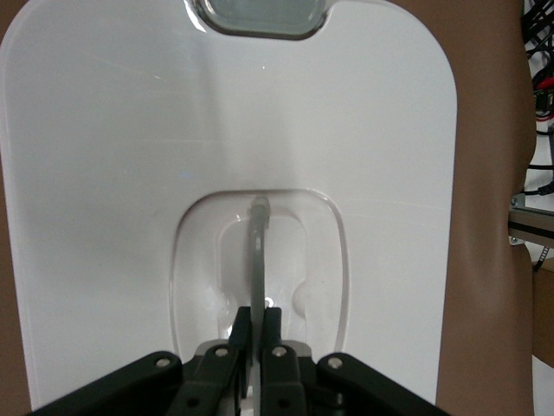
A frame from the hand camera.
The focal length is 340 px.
What's the range from the camera to pixel <460, 355>? Reply in plain English. -> Pixel <460, 355> is at a depth of 53.5 cm.
How far does the camera sit from pixel <116, 272>? Reply in plain English. -> Looking through the camera, pixel <116, 272> is about 16.5 cm away.
What is the depth value of pixel <432, 68>? Reply in plain English. -> Along the camera's viewing axis, pixel <432, 68> is 18.2 cm out.
If I'm looking through this camera, how far away is pixel <435, 292>? Reply in plain English. -> Judging by eye, pixel <435, 292> is 20.0 cm from the camera.
Is the separation between pixel <195, 244> and the camera under 43 cm? Reply YES or NO. -> YES
Is it the case that pixel <525, 244> is closer to the camera than pixel <44, 42>? Reply YES or NO. -> NO
